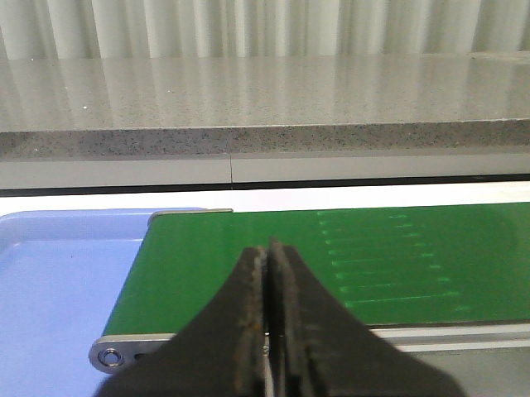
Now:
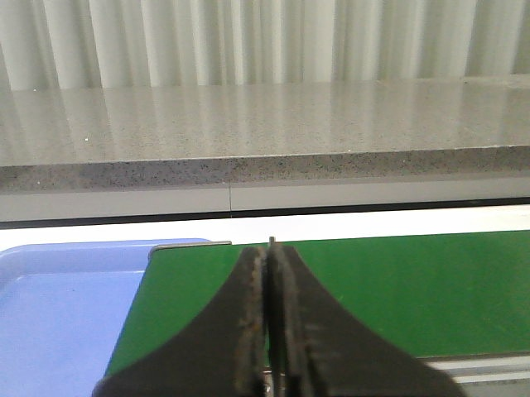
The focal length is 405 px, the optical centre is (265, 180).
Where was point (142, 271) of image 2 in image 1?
[140, 239]
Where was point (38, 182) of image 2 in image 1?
[36, 149]
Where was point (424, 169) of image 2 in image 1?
[428, 143]
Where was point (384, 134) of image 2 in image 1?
[389, 107]
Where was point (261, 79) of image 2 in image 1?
[263, 52]
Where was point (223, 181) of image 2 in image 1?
[224, 151]
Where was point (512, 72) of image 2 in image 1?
[519, 49]
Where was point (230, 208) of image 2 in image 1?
[231, 179]
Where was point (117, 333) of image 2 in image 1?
[115, 299]
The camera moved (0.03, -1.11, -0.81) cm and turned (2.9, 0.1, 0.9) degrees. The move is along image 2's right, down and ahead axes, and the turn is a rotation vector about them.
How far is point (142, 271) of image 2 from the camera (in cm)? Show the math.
Match in image 1: (140, 239)
Lens distortion: small
Without the rotation = (140, 239) rotated by (-2.9, -0.1, -0.9) degrees = (139, 262)
Shift in y = 262 - 271 = -9 px, too small to triangulate
Depth ≈ 46.5 cm
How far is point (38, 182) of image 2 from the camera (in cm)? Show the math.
Match in image 1: (36, 149)
Lens distortion: small
Without the rotation = (36, 149) rotated by (-2.9, -0.1, -0.9) degrees = (35, 173)
Shift in y = 173 - 182 = -9 px, too small to triangulate
Depth ≈ 55.4 cm
